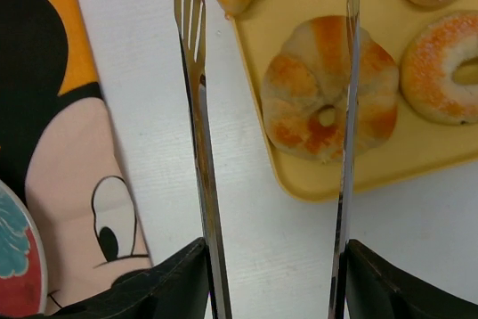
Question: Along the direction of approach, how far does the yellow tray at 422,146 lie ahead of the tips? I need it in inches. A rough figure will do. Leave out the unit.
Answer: 6

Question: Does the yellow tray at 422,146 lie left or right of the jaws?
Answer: right

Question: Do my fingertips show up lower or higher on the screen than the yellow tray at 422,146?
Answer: lower

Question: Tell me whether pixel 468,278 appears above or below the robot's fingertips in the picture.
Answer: below

